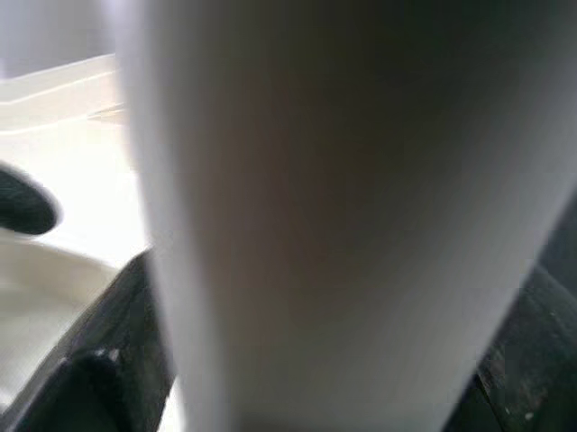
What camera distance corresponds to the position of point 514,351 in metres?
0.061

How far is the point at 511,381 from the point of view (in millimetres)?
61

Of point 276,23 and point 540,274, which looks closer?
point 276,23

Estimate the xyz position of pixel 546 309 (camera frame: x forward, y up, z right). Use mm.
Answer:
(59, -16, 43)

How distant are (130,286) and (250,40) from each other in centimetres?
4.9

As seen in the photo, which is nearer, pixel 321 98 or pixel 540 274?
pixel 321 98

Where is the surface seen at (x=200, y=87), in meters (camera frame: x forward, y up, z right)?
(0.040, 0.014, -0.010)

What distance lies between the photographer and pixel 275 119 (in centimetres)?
4.2

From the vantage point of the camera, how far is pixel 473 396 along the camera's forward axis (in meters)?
0.065

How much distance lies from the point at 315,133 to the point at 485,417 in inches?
2.37

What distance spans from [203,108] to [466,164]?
0.108 feet

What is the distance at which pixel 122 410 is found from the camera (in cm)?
6.2

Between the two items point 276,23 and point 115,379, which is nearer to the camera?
point 276,23

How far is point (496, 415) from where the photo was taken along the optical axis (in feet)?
0.207

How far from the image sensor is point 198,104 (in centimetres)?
4.1

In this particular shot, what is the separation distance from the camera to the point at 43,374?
5.7 cm

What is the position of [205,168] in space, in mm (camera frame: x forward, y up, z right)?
(44, 5, -10)

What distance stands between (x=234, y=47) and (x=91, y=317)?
2.05 inches

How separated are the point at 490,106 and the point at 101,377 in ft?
0.226

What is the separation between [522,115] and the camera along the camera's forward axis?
0.149 ft
